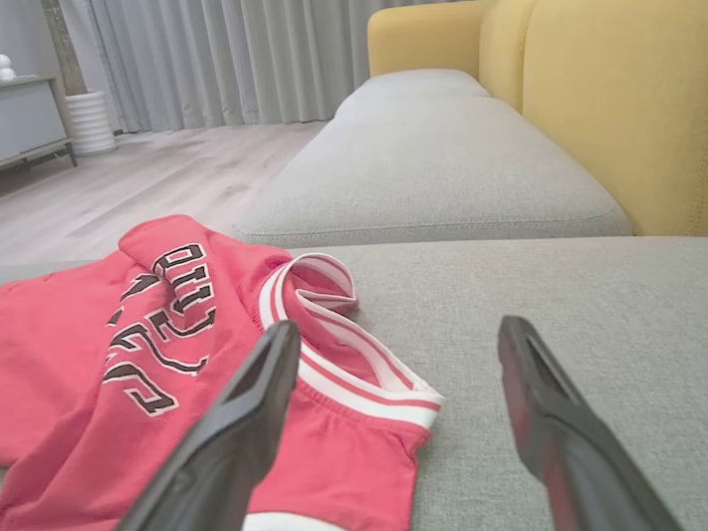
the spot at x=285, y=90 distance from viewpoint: 376.5 centimeters
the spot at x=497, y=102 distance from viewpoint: 142.9 centimeters
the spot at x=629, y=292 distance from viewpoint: 33.7 centimeters
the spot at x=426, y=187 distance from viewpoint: 69.0 centimeters
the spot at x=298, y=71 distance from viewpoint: 368.1 centimeters
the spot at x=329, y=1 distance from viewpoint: 351.6 centimeters
